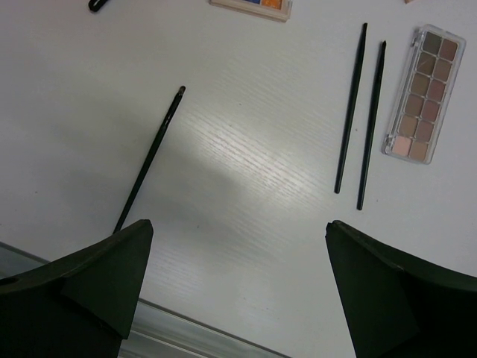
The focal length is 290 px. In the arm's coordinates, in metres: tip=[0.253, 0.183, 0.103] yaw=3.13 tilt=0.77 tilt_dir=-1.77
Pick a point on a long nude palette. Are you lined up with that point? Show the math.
Long nude palette: at (436, 52)
Going straight down, the gripper lands at: (215, 192)
Error right in the image ≈ 0.220 m
Error up in the image ≈ 0.136 m
Image right, in the arm's axes = (cos(yaw), sin(yaw)) = (cos(3.13), sin(3.13)) = (-1.000, 0.012)
Image up, in the arm's axes = (-sin(yaw), cos(yaw)) = (-0.012, -1.000)
Move = error right × image right + error up × image up = 0.220 × (-1.000, 0.012) + 0.136 × (-0.012, -1.000) = (-0.222, -0.133) m
Target = tip + move = (0.253, 0.183) + (-0.222, -0.133) = (0.031, 0.050) m
Distance to move = √((-0.222)² + (-0.133)²) = 0.259 m
Lined up (within 0.02 m)? 0.259 ≥ 0.02, so no
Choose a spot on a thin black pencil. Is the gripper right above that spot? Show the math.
Thin black pencil: at (162, 128)
Going straight down, the gripper lands at: (215, 192)
Error right in the image ≈ -0.046 m
Error up in the image ≈ 0.056 m
Image right, in the arm's axes = (cos(yaw), sin(yaw)) = (cos(3.13), sin(3.13)) = (-1.000, 0.012)
Image up, in the arm's axes = (-sin(yaw), cos(yaw)) = (-0.012, -1.000)
Move = error right × image right + error up × image up = -0.046 × (-1.000, 0.012) + 0.056 × (-0.012, -1.000) = (0.045, -0.057) m
Target = tip + move = (0.253, 0.183) + (0.045, -0.057) = (0.298, 0.126) m
Distance to move = √(0.045² + (-0.057)²) = 0.073 m
Lined up (within 0.02 m)? 0.073 ≥ 0.02, so no
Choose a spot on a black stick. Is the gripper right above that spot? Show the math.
Black stick: at (360, 55)
Going straight down, the gripper lands at: (215, 192)
Error right in the image ≈ 0.139 m
Error up in the image ≈ 0.129 m
Image right, in the arm's axes = (cos(yaw), sin(yaw)) = (cos(3.13), sin(3.13)) = (-1.000, 0.012)
Image up, in the arm's axes = (-sin(yaw), cos(yaw)) = (-0.012, -1.000)
Move = error right × image right + error up × image up = 0.139 × (-1.000, 0.012) + 0.129 × (-0.012, -1.000) = (-0.141, -0.127) m
Target = tip + move = (0.253, 0.183) + (-0.141, -0.127) = (0.112, 0.056) m
Distance to move = √((-0.141)² + (-0.127)²) = 0.190 m
Lined up (within 0.02 m)? 0.190 ≥ 0.02, so no
